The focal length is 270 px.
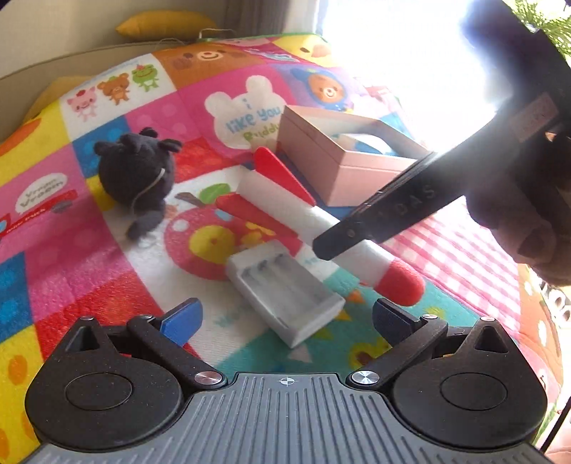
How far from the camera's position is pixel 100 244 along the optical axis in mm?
193

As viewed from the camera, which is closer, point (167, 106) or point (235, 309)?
point (235, 309)

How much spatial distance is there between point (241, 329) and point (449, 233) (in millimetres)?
285

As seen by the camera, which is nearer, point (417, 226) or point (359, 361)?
point (359, 361)

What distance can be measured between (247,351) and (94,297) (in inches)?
4.62

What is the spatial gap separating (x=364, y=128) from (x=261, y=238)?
1.119 ft

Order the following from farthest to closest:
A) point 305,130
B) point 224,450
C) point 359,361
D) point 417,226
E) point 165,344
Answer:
point 305,130, point 417,226, point 359,361, point 165,344, point 224,450

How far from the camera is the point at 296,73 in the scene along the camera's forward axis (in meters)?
0.466

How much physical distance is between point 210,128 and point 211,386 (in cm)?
40.5

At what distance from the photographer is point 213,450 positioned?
0.037m

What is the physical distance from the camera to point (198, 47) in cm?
41.7

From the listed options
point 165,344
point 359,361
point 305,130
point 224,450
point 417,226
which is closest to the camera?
point 224,450

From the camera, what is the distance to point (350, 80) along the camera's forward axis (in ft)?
1.771

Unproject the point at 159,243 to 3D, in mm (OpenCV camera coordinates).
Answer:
(-106, 6, 208)

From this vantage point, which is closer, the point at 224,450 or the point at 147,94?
the point at 224,450

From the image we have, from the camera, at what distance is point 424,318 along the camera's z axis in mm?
93

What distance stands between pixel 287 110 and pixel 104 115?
0.293 meters

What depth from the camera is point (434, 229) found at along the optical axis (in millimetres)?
302

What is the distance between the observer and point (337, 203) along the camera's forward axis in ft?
0.968

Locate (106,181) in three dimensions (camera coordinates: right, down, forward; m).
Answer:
(-0.165, -0.050, 0.203)

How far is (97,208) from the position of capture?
0.752 ft

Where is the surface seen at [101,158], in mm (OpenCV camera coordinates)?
(-173, -74, 200)

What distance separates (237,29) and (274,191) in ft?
3.476
